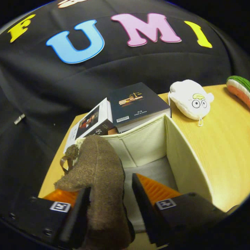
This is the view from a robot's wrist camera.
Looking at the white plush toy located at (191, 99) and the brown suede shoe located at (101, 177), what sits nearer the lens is the brown suede shoe.
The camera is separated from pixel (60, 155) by 42.1 centimeters.
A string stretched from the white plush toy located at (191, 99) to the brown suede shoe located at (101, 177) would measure 38.3 centimeters.
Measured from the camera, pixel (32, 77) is 47.7 centimeters away.
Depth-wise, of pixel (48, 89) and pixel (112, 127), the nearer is pixel (112, 127).
